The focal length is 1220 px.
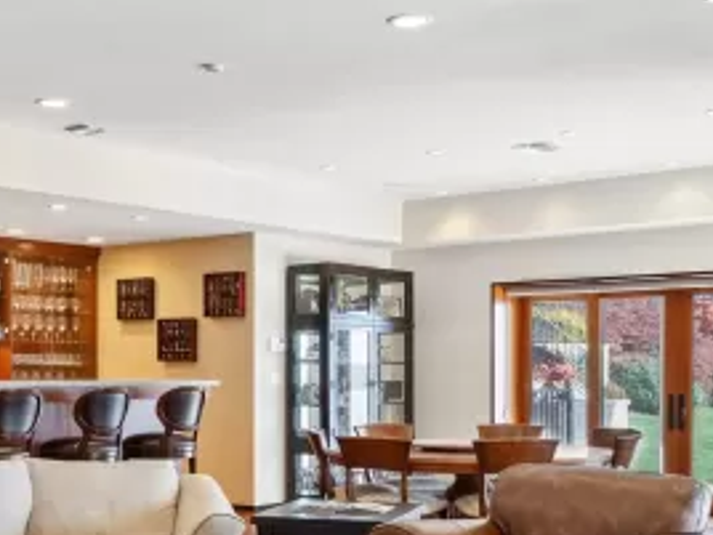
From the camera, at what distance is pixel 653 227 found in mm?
10159

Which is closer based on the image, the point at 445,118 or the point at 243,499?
the point at 445,118

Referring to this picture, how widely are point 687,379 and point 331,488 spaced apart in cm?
429

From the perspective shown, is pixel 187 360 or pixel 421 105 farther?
pixel 187 360

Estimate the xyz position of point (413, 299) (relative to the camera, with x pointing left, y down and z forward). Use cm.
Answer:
(-54, 32, 1195)

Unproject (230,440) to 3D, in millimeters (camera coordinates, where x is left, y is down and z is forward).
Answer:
(1099, 1499, 10472)

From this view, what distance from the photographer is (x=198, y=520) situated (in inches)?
177

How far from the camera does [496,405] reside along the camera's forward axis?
1140cm

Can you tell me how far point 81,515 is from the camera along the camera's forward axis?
4.68 meters

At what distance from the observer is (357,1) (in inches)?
209

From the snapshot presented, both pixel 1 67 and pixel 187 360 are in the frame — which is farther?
pixel 187 360

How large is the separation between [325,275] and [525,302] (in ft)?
6.75

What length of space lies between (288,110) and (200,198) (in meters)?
2.07

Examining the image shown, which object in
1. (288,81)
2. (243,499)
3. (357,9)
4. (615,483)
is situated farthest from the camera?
(243,499)

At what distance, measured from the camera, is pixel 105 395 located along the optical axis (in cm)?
796

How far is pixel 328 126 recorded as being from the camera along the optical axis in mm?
7924

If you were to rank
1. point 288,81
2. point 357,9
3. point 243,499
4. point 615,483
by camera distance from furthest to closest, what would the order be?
1. point 243,499
2. point 288,81
3. point 357,9
4. point 615,483

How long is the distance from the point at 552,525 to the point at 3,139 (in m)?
4.70

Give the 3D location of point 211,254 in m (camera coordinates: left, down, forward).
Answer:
(1.27, -0.11, 10.65)

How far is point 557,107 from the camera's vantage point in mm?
7421

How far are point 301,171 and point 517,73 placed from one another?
135 inches

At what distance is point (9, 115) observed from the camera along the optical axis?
7.46m

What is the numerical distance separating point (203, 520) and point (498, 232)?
669 centimetres
